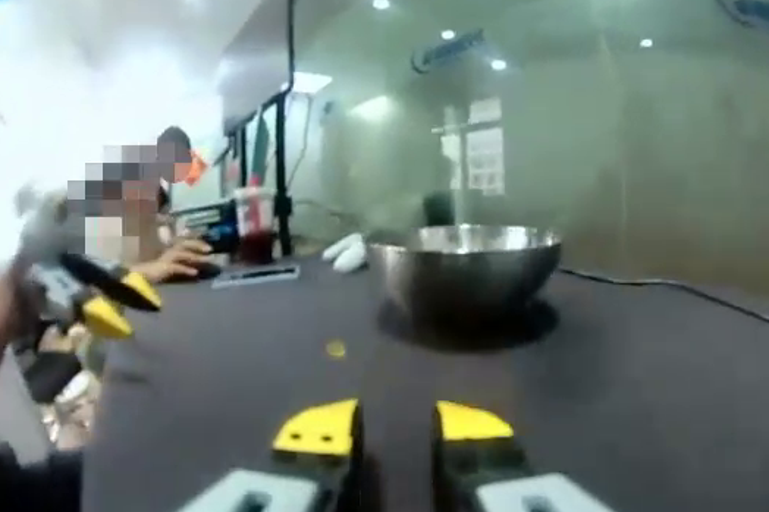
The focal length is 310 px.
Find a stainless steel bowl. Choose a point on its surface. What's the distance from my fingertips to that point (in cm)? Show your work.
Where the fingertips would meet: pixel (422, 389), depth: about 12.8 cm
Stainless steel bowl: pixel (461, 273), depth: about 21.7 cm
Forward = object depth - fingertip depth = 21.7 - 12.8 = 8.9 cm
Right of the fingertips: about 3.5 cm
Down from the fingertips: about -4.8 cm
Straight-line distance = sqrt(forward^2 + right^2 + down^2) = sqrt(8.9^2 + 3.5^2 + (-4.8)^2) = 10.7 cm
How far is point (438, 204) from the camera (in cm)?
80.2
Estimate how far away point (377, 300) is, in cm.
40.0
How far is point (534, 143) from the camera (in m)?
0.55
